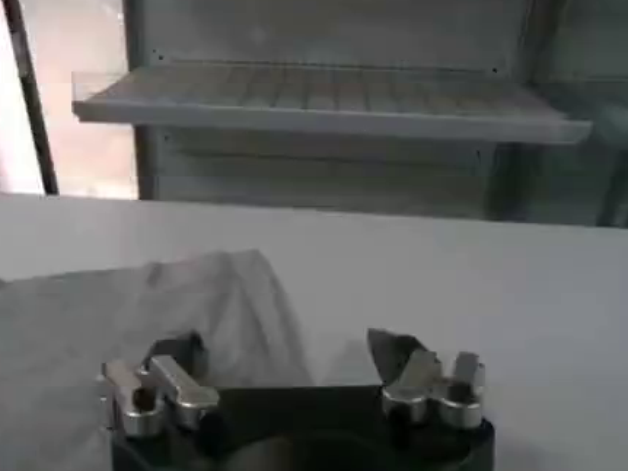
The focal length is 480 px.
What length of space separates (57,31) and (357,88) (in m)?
0.664

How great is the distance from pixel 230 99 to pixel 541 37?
0.705 metres

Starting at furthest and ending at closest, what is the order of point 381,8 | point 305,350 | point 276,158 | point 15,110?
point 15,110, point 276,158, point 381,8, point 305,350

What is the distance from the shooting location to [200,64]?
1137 millimetres

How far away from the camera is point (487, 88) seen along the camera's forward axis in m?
1.048

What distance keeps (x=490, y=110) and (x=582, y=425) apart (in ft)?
2.617

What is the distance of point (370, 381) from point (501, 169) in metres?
1.117

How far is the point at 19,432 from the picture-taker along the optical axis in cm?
17.0

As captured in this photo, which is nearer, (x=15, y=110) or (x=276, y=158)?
(x=276, y=158)

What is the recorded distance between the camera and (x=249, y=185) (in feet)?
4.212

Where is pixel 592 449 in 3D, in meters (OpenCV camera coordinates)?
(0.103, 0.079, 0.185)

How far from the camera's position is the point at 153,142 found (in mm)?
1237

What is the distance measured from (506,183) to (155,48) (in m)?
0.917

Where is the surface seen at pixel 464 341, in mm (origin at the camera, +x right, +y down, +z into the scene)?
(71, 51, 235)

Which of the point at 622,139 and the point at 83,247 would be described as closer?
the point at 83,247

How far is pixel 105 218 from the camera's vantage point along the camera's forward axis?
32.7 cm

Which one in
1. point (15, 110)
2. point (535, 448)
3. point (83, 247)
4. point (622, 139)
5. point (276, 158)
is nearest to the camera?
point (535, 448)

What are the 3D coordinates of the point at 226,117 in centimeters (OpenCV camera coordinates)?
(-15.6, -20.8, 84.5)

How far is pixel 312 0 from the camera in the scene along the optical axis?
1.112 m

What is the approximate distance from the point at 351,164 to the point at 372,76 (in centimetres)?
24.1

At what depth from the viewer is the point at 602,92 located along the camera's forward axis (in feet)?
2.755

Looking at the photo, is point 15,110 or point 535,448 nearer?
point 535,448

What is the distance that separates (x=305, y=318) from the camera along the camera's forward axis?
243 mm
